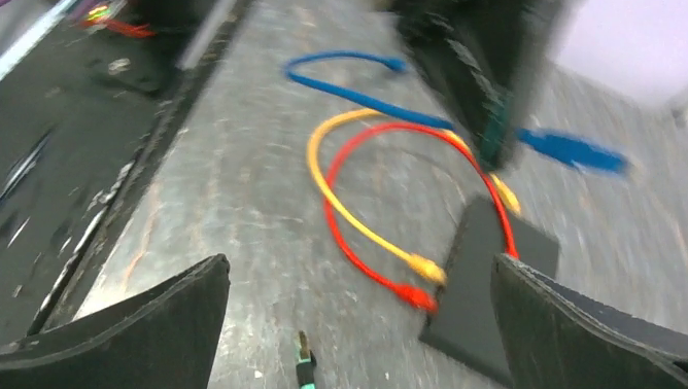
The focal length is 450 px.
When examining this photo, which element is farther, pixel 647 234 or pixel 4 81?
pixel 647 234

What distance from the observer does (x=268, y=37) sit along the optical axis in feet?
1.629

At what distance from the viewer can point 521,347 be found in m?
0.116

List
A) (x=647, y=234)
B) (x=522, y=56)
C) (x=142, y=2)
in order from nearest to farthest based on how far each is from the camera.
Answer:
(x=522, y=56), (x=142, y=2), (x=647, y=234)

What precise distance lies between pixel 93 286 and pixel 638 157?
2.185 ft

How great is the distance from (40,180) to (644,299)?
57.3cm

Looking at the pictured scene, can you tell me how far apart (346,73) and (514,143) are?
0.329 meters

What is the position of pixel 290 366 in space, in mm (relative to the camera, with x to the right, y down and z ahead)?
(-38, 123, 314)

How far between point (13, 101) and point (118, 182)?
10.4 cm

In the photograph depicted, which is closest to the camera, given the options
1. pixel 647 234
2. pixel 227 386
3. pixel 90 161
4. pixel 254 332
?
pixel 227 386

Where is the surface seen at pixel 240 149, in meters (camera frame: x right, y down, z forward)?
(-0.092, -0.040, 0.403)

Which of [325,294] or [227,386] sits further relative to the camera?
[325,294]

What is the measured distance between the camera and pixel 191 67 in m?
0.437

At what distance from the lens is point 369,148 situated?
452 mm

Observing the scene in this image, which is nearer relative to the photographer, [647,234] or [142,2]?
[142,2]

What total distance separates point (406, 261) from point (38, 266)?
0.897 feet

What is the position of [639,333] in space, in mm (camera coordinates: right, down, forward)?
(54, 25, 77)

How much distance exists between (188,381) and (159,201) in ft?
0.862

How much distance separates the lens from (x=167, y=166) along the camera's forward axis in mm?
371

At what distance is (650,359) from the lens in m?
0.064

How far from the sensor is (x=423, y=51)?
208 millimetres

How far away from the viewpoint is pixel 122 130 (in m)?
0.373

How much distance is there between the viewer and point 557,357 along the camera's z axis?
94 mm
